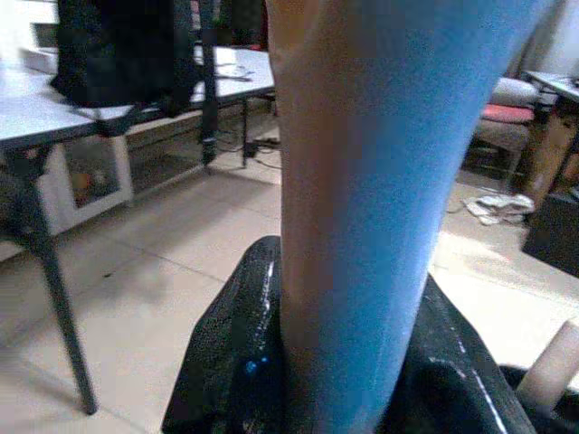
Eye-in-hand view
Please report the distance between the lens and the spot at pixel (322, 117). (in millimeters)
57 mm.
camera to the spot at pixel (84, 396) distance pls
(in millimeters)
820 mm.
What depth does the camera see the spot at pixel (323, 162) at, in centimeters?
6.0 cm.
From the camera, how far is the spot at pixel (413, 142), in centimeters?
5.6 cm.
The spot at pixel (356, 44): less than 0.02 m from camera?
No.
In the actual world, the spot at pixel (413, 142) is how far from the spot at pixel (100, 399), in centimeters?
105.4 cm.
